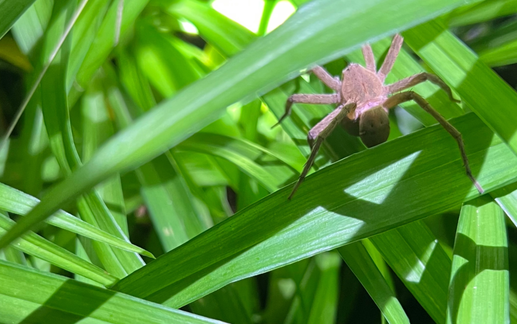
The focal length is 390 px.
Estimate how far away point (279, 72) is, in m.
0.033
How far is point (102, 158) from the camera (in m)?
0.032
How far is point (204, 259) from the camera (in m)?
0.057
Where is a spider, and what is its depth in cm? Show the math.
Position in the image: (368, 104)
Opposite edges: (286, 110), (456, 99)
Span in pixels = sqrt((456 - 286)^2 + (110 - 99)^2) = 170 px
Actual span ≈ 3.8 cm
Distance from the camera = focal length * actual span / span in pixels = 390 * 3.8 / 170 = 8.7 cm
